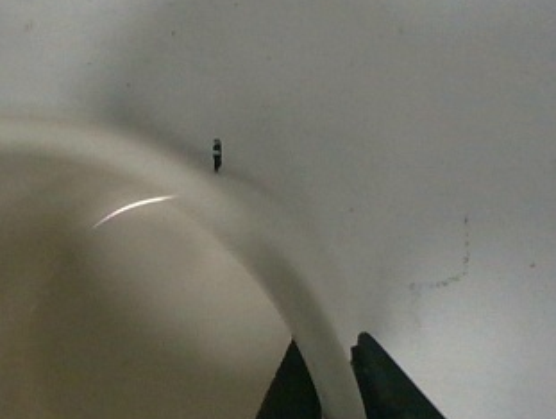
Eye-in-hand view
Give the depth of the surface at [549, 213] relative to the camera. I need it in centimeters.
16.2 cm
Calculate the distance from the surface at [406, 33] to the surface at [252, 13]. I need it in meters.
0.037 m
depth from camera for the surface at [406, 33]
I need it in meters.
0.167 m
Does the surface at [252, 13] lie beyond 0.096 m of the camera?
yes
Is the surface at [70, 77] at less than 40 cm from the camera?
yes
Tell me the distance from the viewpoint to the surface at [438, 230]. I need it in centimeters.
16.5 cm
